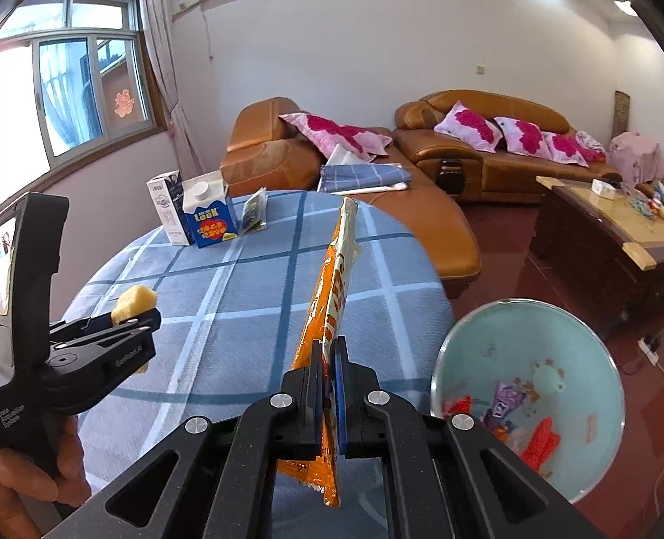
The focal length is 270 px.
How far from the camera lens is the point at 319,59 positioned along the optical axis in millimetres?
1931

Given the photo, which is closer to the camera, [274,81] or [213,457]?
[213,457]

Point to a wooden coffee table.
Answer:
[607,227]

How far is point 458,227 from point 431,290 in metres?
0.68

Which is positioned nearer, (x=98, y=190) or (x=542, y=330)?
(x=542, y=330)

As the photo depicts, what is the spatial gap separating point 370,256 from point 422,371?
0.16m

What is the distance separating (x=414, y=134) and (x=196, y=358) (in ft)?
6.84

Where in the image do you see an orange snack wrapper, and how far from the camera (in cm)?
(336, 271), 13.6 cm

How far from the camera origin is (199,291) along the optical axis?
322mm

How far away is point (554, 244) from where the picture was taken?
1.05m

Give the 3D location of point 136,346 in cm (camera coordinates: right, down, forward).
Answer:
(-10.8, 4.2, 12.0)

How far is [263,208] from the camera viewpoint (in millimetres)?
472

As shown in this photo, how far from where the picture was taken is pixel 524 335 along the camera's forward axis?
26.2 cm

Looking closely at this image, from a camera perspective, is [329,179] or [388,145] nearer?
[329,179]

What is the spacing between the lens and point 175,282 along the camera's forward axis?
1.136ft

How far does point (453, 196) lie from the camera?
1.70 m

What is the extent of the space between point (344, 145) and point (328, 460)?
1.46m

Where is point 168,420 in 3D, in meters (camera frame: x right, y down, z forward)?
(-0.136, 0.126, 0.174)

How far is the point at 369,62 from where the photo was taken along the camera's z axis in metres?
1.95

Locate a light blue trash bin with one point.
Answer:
(593, 342)
